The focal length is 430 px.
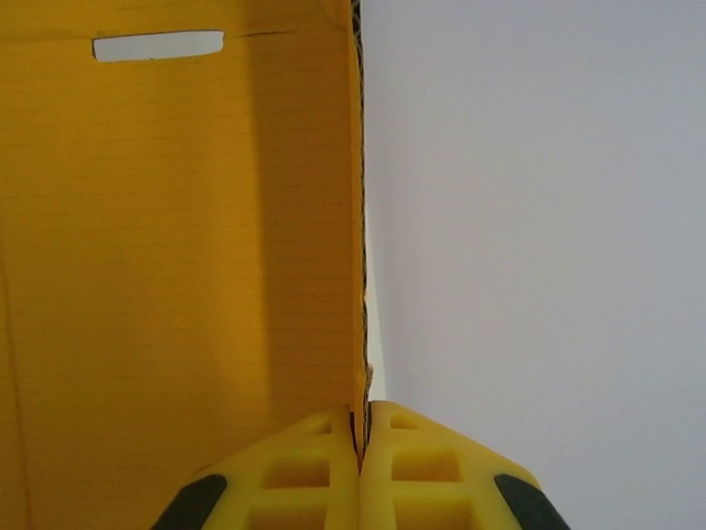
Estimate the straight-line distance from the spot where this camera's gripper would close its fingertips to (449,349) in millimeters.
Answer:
380

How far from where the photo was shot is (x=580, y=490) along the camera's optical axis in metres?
0.41

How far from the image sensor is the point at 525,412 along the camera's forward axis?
0.43 meters

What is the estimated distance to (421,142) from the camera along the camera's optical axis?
1.491 feet

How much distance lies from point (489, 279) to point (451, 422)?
0.16 m

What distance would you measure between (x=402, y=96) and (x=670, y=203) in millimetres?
272

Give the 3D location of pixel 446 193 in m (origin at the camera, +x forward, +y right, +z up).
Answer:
(0.448, 0.094, 0.074)

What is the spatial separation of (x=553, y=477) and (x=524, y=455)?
3.2 cm

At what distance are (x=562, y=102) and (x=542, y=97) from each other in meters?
0.02

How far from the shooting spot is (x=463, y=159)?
0.44 metres

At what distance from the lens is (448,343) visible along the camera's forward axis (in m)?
0.46

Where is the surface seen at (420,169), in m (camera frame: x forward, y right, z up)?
(0.456, 0.069, 0.101)

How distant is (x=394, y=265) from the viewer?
473 mm

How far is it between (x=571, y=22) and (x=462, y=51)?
0.10m

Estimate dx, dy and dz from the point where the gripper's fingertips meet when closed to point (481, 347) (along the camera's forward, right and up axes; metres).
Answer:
(0.350, 0.129, -0.050)

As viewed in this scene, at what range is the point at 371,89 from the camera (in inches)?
18.52

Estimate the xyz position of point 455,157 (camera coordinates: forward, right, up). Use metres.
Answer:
(0.443, 0.102, 0.110)

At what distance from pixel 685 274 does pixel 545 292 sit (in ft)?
0.38

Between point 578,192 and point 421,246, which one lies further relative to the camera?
point 421,246

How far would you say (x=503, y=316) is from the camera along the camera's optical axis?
0.43 metres

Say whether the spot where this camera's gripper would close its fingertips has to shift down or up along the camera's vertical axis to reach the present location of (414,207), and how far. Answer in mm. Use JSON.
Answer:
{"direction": "up", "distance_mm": 97}

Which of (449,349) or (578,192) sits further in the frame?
(449,349)

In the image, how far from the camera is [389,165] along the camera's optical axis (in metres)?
0.47
